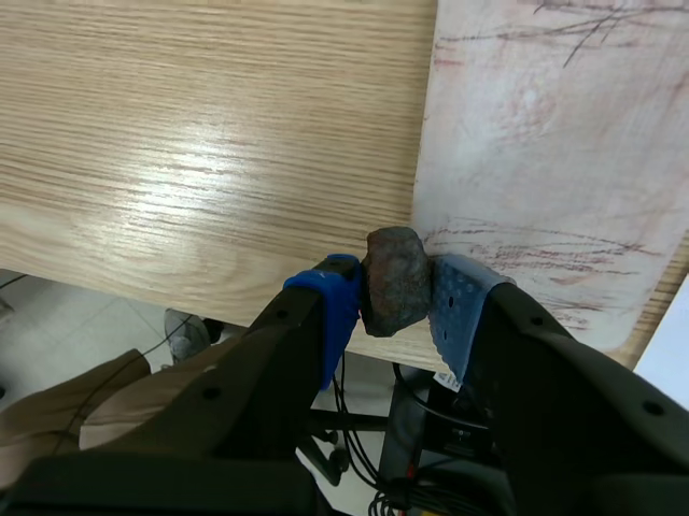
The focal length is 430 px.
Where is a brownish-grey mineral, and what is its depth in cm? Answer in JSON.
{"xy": [395, 282], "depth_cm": 13.6}
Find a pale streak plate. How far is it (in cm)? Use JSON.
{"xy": [549, 151], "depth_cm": 10.2}
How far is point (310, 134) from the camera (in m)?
0.12
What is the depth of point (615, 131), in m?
0.10
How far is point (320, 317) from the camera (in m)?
0.11
